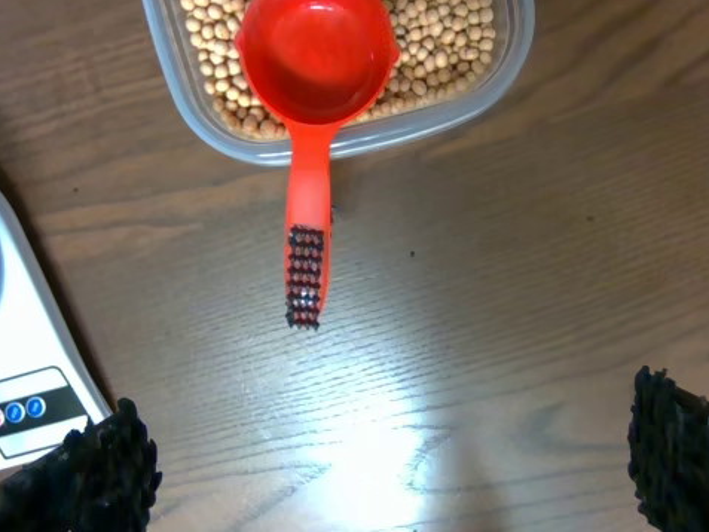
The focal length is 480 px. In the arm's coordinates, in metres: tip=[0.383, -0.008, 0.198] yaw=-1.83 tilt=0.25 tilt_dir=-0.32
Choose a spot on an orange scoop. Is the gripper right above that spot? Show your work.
Orange scoop: pixel (317, 49)
Going straight down, the gripper lands at: (371, 257)
Offset right in the picture ≈ -0.025 m
Offset up in the picture ≈ 0.105 m
Picture right, in the arm's axes = (cos(yaw), sin(yaw)) = (cos(-1.83), sin(-1.83)) = (-0.256, -0.967)
Picture up, in the arm's axes = (-sin(yaw), cos(yaw)) = (0.967, -0.256)
Move = offset right × picture right + offset up × picture up = -0.025 × (-0.256, -0.967) + 0.105 × (0.967, -0.256) = (0.108, -0.003) m
Goal = tip + move = (0.383, -0.008) + (0.108, -0.003) = (0.491, -0.011) m
Distance to move = √(0.108² + (-0.003)²) = 0.108 m
Lined up (within 0.02 m)? 0.108 ≥ 0.02, so no
